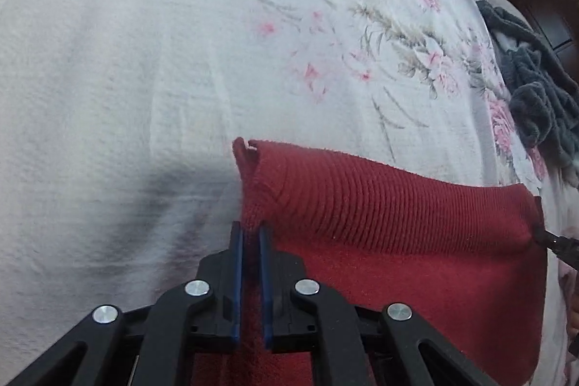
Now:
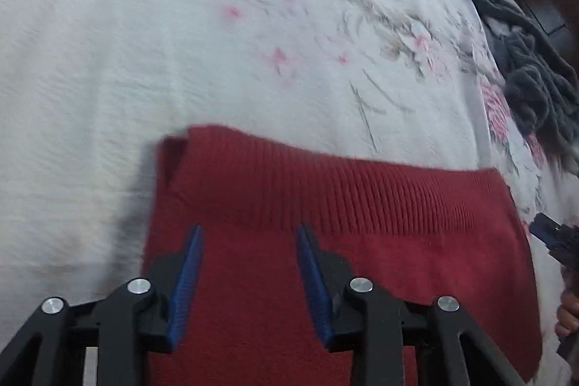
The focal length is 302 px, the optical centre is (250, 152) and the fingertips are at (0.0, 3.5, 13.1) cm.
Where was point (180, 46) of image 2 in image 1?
[223, 59]
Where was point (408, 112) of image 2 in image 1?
[422, 127]
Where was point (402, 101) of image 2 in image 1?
[418, 117]
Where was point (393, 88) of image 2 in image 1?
[410, 104]
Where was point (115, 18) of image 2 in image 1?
[159, 28]
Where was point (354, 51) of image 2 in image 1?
[375, 68]
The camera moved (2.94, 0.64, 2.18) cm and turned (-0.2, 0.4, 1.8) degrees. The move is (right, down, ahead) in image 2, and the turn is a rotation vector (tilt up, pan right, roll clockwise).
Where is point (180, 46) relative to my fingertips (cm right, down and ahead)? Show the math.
Same point in image 1: (223, 59)
Lens distortion: too large to triangulate
Estimated depth ≈ 22.9 cm
Right of the camera ≈ -5.7 cm
Down from the camera ≈ -8.6 cm
From the fingertips = (right, down, depth) - fingertips = (-5.7, -8.6, 22.9) - (0.0, 3.5, 13.1) = (-5.7, -12.1, 9.8) cm
If I closed now, would that point be between the fingertips? no
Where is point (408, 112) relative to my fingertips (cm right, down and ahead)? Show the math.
Same point in image 1: (422, 127)
Lens distortion: too large to triangulate
Estimated depth ≈ 30.7 cm
Right of the camera ≈ 17.9 cm
Down from the camera ≈ -4.5 cm
From the fingertips = (right, down, depth) - fingertips = (17.9, -4.5, 30.7) - (0.0, 3.5, 13.1) = (17.9, -8.0, 17.6) cm
If I closed now, would that point be between the fingertips? no
